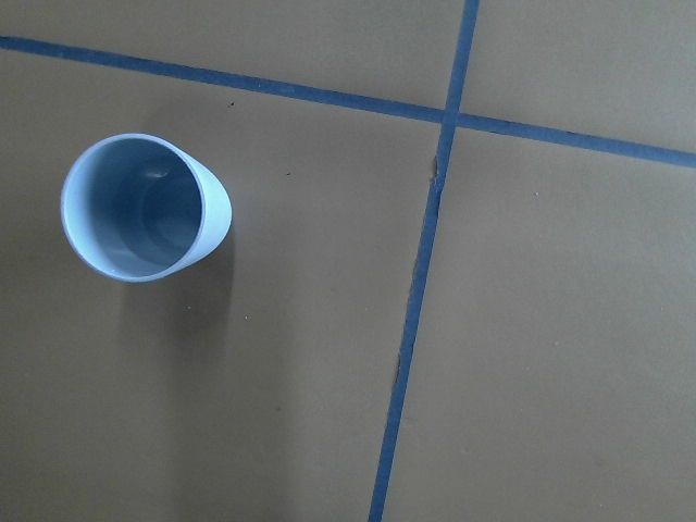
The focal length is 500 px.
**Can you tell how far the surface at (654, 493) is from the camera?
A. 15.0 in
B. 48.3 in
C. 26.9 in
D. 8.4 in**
A

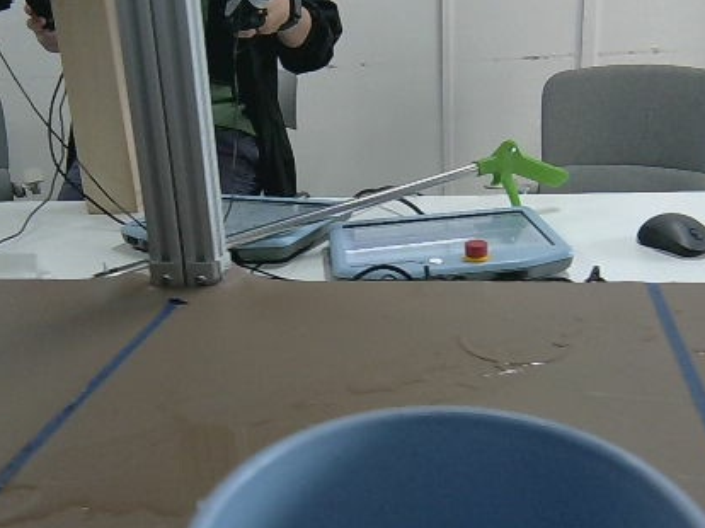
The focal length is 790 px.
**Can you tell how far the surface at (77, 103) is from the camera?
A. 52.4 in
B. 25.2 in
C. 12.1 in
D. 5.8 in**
A

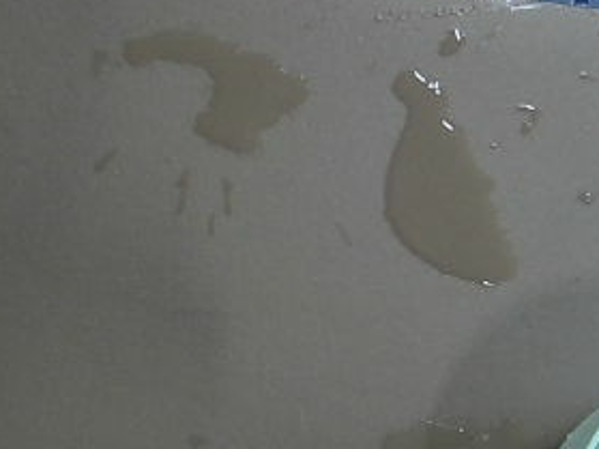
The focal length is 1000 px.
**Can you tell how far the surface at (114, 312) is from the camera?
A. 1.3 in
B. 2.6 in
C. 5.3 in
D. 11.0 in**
D

